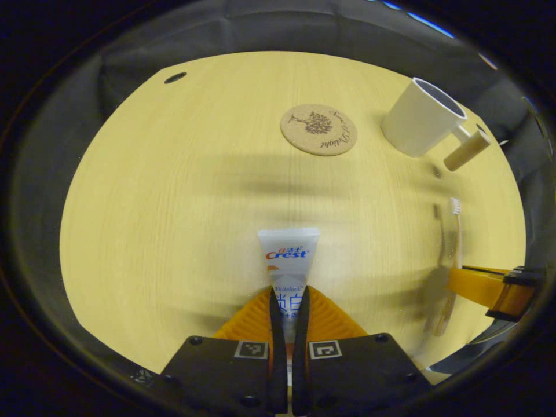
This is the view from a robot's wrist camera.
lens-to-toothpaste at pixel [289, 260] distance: 0.128 m.
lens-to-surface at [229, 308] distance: 0.144 m.
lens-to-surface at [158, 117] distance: 0.216 m.
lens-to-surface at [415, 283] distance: 0.145 m.
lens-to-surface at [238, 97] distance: 0.222 m.
